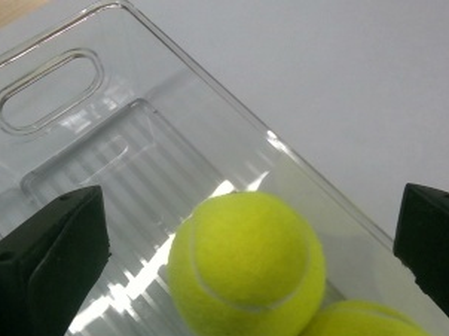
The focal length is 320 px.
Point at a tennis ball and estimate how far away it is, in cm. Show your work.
Pixel: (246, 268)
Edge pixels: (183, 224), (306, 320)
Span in pixels = sqrt((306 - 183)^2 + (320 - 224)^2) = 156 px
Real span: about 5.7 cm
Distance = focal length * real span / span in pixels = 320 * 5.7 / 156 = 11.7 cm
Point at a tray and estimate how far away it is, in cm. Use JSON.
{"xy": [94, 107], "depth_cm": 20.6}
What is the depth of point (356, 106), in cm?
22.0
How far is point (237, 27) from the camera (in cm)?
23.7
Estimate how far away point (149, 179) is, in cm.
19.2
